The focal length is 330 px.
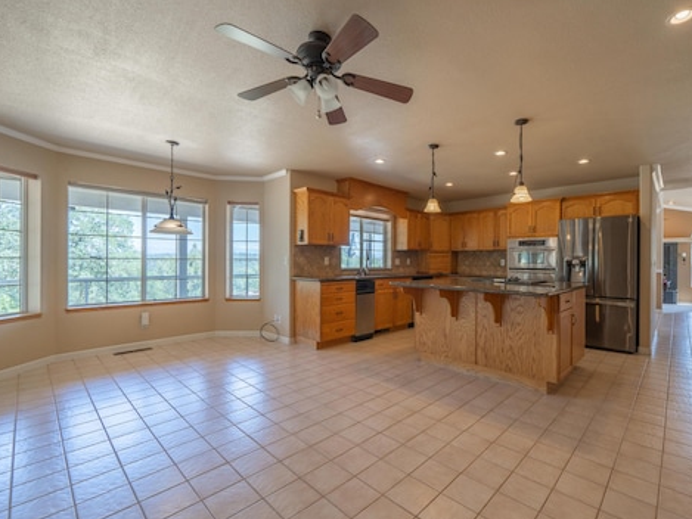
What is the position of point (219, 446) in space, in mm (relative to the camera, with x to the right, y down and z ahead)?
(-842, 1290, 2497)

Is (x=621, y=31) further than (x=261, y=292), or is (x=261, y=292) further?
(x=261, y=292)

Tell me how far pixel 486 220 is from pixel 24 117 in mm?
6629

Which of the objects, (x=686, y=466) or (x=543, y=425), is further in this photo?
(x=543, y=425)

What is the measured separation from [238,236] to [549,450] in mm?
5204

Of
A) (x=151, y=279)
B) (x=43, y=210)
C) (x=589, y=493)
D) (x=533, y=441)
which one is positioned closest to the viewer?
(x=589, y=493)

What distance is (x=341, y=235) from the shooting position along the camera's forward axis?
18.5ft

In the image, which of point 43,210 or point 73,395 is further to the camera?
point 43,210

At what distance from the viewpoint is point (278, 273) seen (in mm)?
5621

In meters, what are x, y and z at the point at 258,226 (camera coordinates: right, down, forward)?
(-1.39, -0.57, 5.93)

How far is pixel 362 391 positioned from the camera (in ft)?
10.8

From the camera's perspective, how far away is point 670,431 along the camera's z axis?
2197 mm

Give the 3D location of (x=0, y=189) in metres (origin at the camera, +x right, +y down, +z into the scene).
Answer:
(-3.67, -0.77, 4.22)

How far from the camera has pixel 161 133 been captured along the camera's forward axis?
13.1ft

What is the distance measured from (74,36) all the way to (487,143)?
3554 millimetres

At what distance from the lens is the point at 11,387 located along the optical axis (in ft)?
12.7

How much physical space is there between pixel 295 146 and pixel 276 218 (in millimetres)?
1704

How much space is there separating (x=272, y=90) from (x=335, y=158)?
2.49 metres

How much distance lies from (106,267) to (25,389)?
5.87 ft

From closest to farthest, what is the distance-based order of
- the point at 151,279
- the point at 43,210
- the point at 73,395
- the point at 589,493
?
the point at 589,493 < the point at 73,395 < the point at 43,210 < the point at 151,279

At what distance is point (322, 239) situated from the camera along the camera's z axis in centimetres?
539

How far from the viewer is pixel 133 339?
5267mm

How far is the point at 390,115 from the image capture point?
3075 mm
